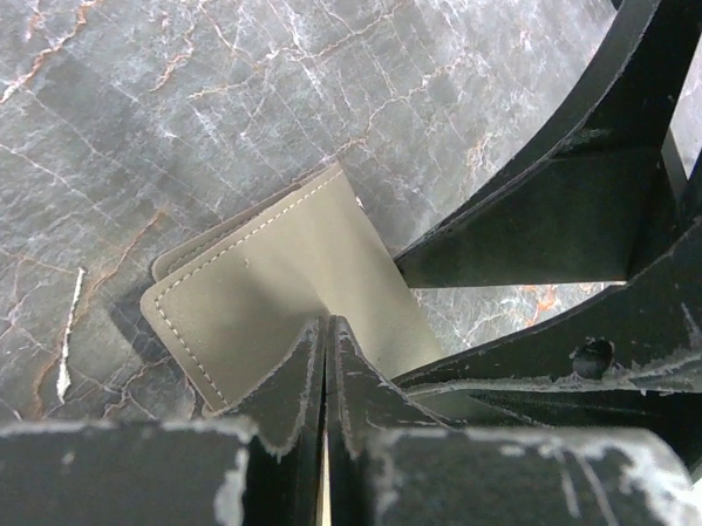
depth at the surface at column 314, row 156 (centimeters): 18.1
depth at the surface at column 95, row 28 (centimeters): 14.2
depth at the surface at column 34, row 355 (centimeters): 12.3
